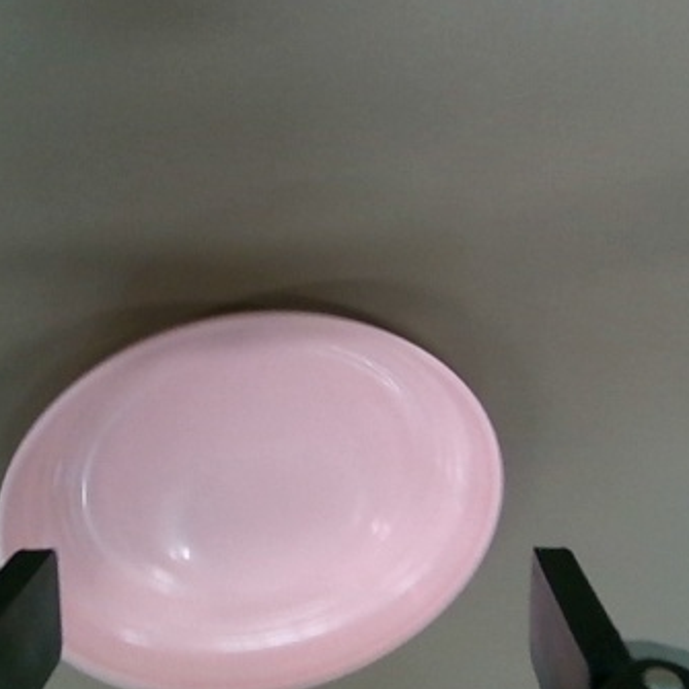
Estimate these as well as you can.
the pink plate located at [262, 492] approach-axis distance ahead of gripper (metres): 0.166
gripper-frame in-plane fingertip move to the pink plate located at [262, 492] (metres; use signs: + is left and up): 0.026, -0.048
